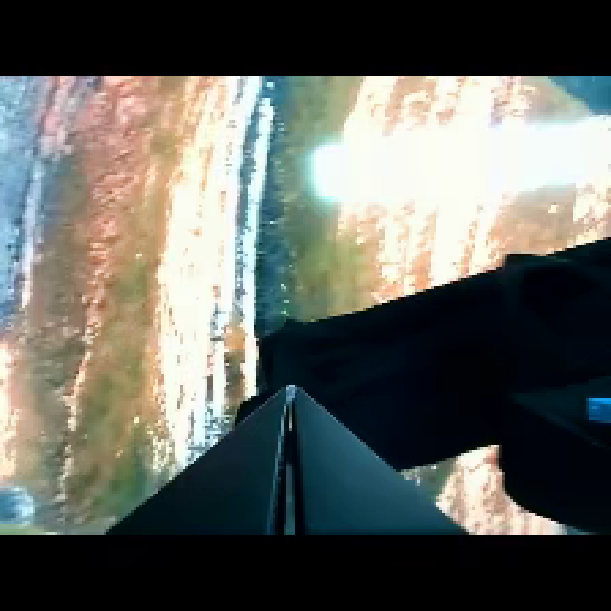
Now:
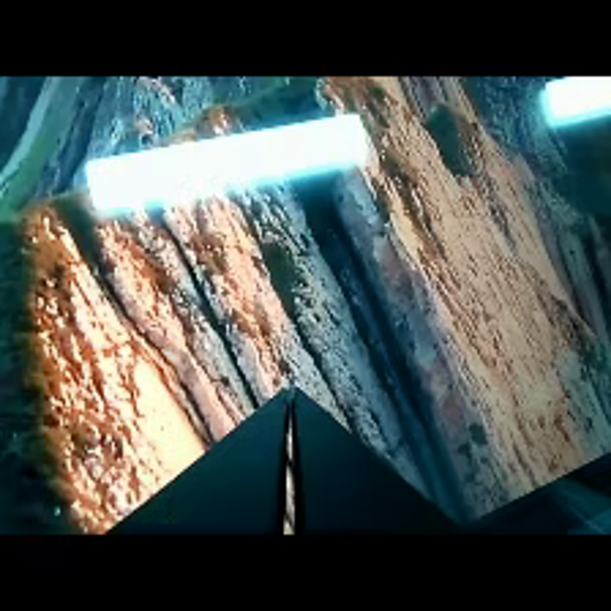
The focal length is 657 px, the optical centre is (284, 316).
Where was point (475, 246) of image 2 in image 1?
out of view
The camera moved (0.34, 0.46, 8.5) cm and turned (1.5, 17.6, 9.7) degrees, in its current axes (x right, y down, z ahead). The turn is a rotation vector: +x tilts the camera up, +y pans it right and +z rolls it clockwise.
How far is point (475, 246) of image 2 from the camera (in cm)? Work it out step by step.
In image 1: out of view, so can't triangulate
Estimated depth ~ 45.1 cm
